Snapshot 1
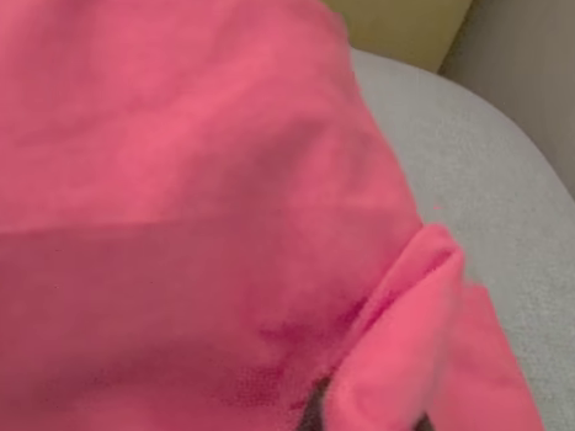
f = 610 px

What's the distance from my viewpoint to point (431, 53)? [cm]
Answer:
Approximately 49.6 cm
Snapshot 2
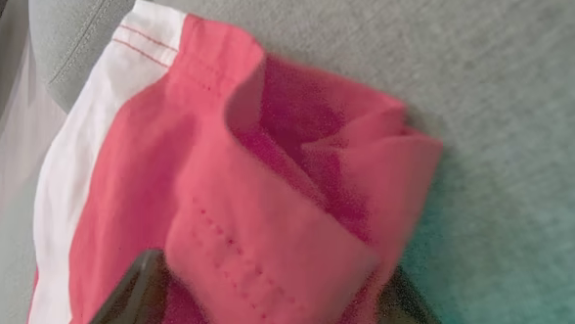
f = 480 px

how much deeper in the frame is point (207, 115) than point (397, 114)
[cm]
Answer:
Approximately 2.7 cm
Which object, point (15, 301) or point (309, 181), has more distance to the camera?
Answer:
Point (15, 301)
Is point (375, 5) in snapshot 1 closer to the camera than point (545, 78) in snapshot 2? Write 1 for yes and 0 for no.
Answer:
0
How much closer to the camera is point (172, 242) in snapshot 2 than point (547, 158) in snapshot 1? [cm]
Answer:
30.8 cm
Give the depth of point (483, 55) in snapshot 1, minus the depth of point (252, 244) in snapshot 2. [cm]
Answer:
39.0 cm
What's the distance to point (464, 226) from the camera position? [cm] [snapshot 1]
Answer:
Approximately 28.1 cm
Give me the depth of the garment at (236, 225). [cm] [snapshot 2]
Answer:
Approximately 9.3 cm
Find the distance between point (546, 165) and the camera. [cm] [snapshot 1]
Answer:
Approximately 36.8 cm
